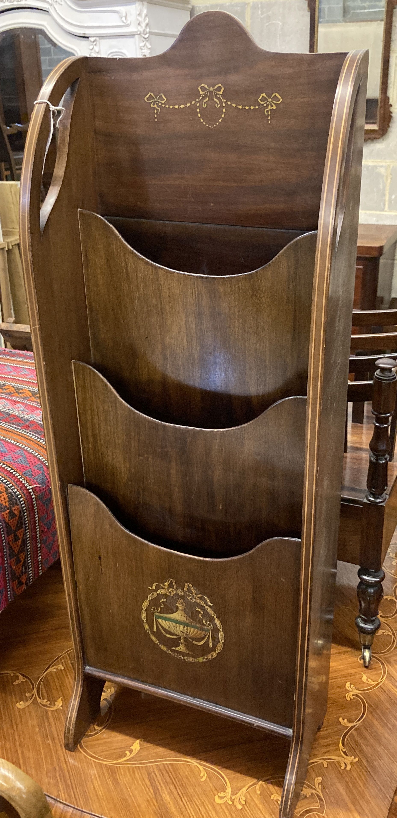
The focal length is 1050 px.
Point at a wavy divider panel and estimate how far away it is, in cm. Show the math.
Position in the image: (189, 616)
Endpoints: (74, 555), (292, 672)
Apparent size = √((292 − 74)² + (672 − 555)²) = 247 px
True size ≈ 35.4 cm
Depth = focal length × true size / apparent size = 1050 × 35.4 / 247 = 150.5 cm
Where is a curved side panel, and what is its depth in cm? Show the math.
Position in the image: (59, 308)
Endpoints: (59, 67), (69, 744)
Apparent size = √((69 − 59)² + (744 − 67)²) = 677 px
True size ≈ 90.3 cm
Depth = focal length × true size / apparent size = 1050 × 90.3 / 677 = 140.1 cm
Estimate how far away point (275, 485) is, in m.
1.383
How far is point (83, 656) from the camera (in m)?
1.625
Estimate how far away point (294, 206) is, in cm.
132.4
